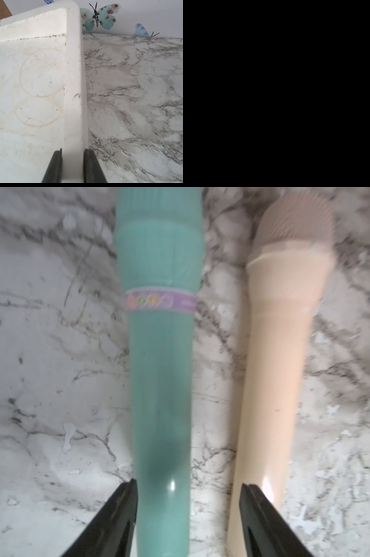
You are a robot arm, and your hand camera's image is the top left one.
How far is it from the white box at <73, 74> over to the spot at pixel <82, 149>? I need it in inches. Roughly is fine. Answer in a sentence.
The segment joining the white box at <73, 74> and the spot at pixel <82, 149> has a length of 2 inches.

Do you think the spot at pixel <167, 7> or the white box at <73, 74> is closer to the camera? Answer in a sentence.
Looking at the spot at pixel <167, 7> and the white box at <73, 74>, what sits nearer the lens is the white box at <73, 74>.

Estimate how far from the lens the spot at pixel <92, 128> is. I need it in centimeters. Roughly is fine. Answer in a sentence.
From where the picture was taken, the spot at pixel <92, 128> is about 35 centimeters away.

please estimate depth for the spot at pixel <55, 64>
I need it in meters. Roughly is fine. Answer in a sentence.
In camera coordinates, the spot at pixel <55, 64> has a depth of 0.13 meters.

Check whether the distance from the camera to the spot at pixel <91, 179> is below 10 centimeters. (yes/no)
Yes.

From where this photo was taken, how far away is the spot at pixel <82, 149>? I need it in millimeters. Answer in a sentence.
The spot at pixel <82, 149> lies at roughly 80 millimeters from the camera.

